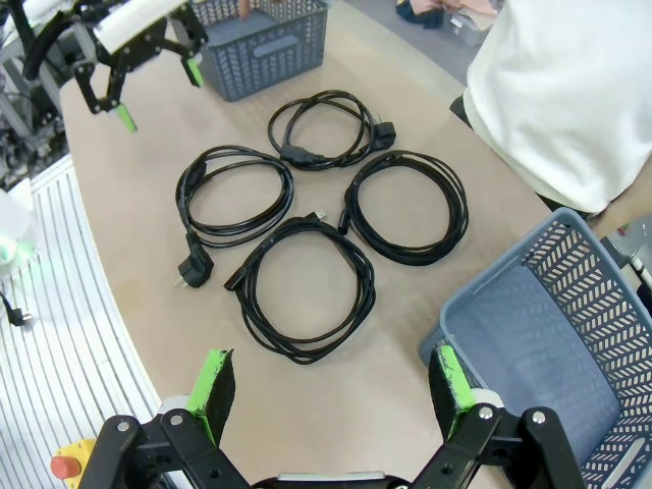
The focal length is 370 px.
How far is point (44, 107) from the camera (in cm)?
155.4
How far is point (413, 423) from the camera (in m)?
0.376
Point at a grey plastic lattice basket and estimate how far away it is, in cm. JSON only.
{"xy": [548, 330], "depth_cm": 41.7}
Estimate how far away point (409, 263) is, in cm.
45.2
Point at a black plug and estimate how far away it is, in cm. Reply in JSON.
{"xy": [196, 269], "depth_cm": 41.7}
